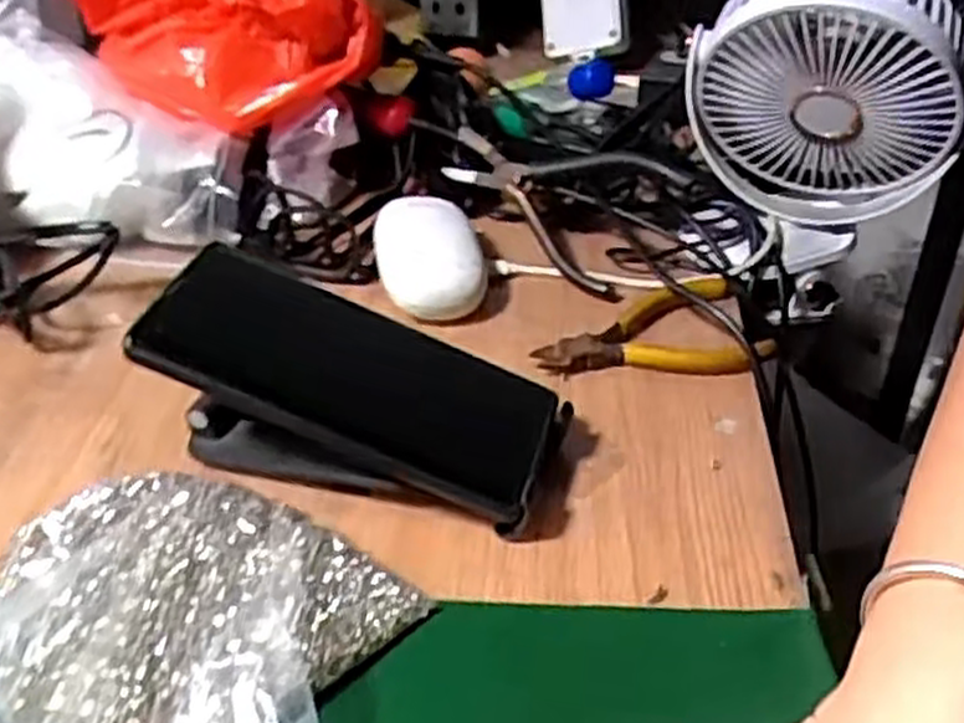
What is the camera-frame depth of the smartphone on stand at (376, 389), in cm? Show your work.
Edges: (161, 292), (543, 471)
Real span across the line of sight ~ 17.3 cm
Span in the image = sqrt((543 - 161)**2 + (471 - 292)**2) = 422 px
Focal length ~ 980 px
Distance from the camera = focal length * real span / span in the image = 980 * 17.3 / 422 = 40.2 cm
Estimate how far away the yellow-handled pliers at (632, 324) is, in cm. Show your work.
Edges: (532, 350), (775, 350)
Real span across the line of sight ~ 12.5 cm
Span in the image = 775 - 532 = 243 px
Distance from the camera = focal length * real span / span in the image = 980 * 12.5 / 243 = 50.4 cm
